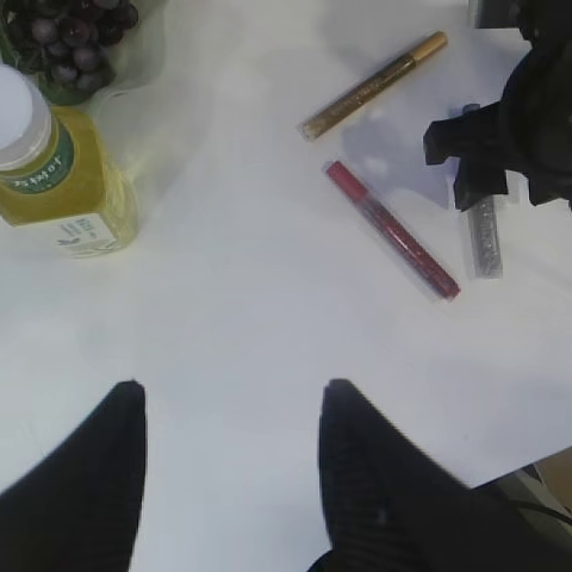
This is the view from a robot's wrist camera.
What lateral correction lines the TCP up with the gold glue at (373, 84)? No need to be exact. Around 4 in right.
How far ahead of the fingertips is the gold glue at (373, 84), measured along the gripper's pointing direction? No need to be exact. 14 in more.
